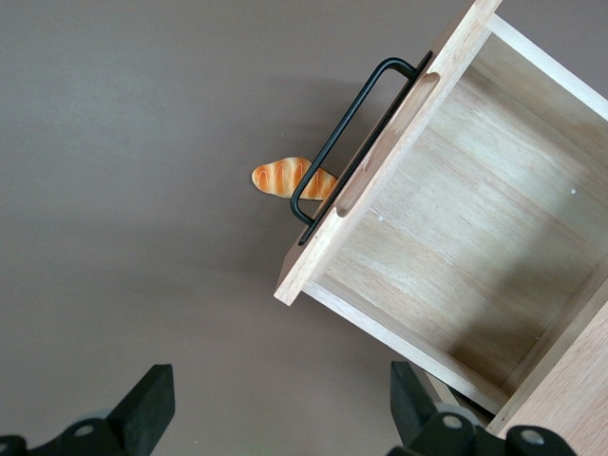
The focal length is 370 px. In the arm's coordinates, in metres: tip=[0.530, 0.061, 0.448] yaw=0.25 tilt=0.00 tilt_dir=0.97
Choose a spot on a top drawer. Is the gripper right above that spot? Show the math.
Top drawer: at (456, 218)
Where the gripper would land: (290, 269)
Error right in the image ≈ 0.175 m
Error up in the image ≈ 0.027 m
Image right, in the arm's axes = (cos(yaw), sin(yaw)) = (cos(0.25), sin(0.25)) = (0.969, 0.247)
Image up, in the arm's axes = (-sin(yaw), cos(yaw)) = (-0.247, 0.969)
Move = error right * image right + error up * image up = 0.175 * (0.969, 0.247) + 0.027 * (-0.247, 0.969) = (0.163, 0.069) m
Goal = tip + move = (0.530, 0.061) + (0.163, 0.069) = (0.693, 0.130) m
Distance to move = sqrt(0.163^2 + 0.069^2) = 0.177 m
Lined up (within 0.02 m)? 0.177 >= 0.02, so no
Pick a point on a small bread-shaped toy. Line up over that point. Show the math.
Small bread-shaped toy: at (286, 177)
Where the gripper would land: (290, 269)
Error right in the image ≈ -0.015 m
Error up in the image ≈ 0.071 m
Image right, in the arm's axes = (cos(yaw), sin(yaw)) = (cos(0.25), sin(0.25)) = (0.969, 0.247)
Image up, in the arm's axes = (-sin(yaw), cos(yaw)) = (-0.247, 0.969)
Move = error right * image right + error up * image up = -0.015 * (0.969, 0.247) + 0.071 * (-0.247, 0.969) = (-0.032, 0.065) m
Goal = tip + move = (0.530, 0.061) + (-0.032, 0.065) = (0.498, 0.126) m
Distance to move = sqrt((-0.032)^2 + 0.065^2) = 0.072 m
Lined up before moving (within 0.02 m)? 0.072 >= 0.02, so no
